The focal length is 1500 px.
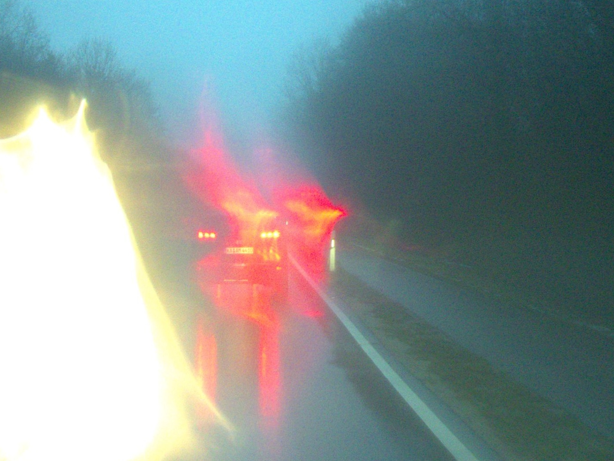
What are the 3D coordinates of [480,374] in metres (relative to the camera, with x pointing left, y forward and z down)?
(-1.67, 14.39, 1.37)

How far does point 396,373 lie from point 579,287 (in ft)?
94.0

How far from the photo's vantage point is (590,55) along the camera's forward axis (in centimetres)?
3809

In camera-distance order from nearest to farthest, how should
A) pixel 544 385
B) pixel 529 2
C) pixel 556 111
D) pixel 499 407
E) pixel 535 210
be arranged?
pixel 499 407
pixel 544 385
pixel 529 2
pixel 556 111
pixel 535 210

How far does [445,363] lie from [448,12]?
34.4 meters

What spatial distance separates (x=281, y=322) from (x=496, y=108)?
24989mm

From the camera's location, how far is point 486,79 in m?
48.6

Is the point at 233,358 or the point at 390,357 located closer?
the point at 390,357

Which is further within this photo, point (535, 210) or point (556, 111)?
point (535, 210)

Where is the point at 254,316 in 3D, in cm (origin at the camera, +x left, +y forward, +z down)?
(89, 2558, 145)

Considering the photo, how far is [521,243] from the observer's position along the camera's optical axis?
4842cm

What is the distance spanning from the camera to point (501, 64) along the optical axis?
48864 millimetres

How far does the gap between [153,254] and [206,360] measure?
200 cm

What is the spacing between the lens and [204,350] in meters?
25.4

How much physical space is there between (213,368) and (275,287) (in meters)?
1.73

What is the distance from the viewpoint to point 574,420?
11.8 m

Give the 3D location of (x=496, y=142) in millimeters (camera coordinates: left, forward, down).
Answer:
(-6148, 48830, -2834)

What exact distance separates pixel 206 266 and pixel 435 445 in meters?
15.6

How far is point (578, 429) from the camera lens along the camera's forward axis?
453 inches

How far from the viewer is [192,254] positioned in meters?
25.4

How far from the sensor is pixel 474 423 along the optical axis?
451 inches

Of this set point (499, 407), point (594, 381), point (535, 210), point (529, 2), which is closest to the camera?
point (499, 407)

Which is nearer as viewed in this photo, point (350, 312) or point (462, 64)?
point (350, 312)
